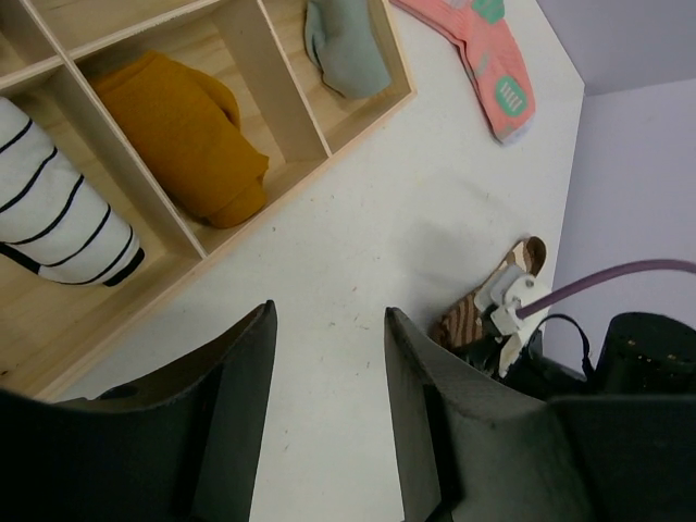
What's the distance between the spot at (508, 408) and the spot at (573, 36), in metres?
roughly 0.772 metres

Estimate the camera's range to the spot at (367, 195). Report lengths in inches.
It's about 15.2 inches away.

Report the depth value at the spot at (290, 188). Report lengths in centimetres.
The depth is 26.5 centimetres.

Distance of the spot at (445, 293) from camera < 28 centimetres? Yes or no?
No.

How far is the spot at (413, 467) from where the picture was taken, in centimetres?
It's about 8.5 centimetres away.

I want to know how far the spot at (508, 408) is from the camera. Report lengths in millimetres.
Close to 65 millimetres.

